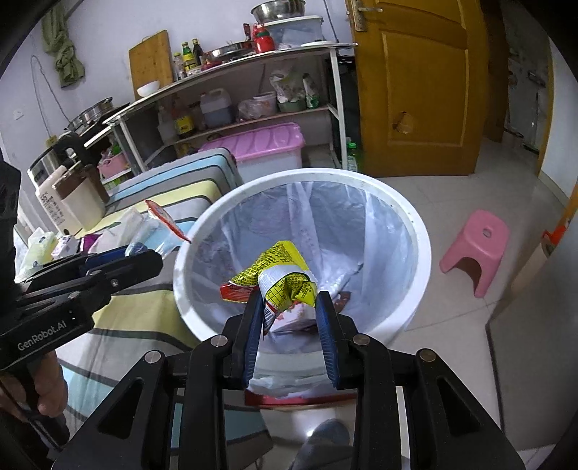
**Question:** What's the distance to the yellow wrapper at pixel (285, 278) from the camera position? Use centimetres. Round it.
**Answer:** That's 11 centimetres.

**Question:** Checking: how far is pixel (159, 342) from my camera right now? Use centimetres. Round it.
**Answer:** Pixel (159, 342) sits about 15 centimetres away.

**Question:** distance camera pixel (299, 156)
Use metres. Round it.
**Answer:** The camera is 0.89 metres from pixel (299, 156).

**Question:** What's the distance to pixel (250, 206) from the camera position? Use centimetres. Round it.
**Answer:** Around 29 centimetres.

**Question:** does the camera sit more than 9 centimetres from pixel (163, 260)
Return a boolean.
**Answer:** True

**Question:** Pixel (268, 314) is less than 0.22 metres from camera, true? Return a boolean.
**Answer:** True

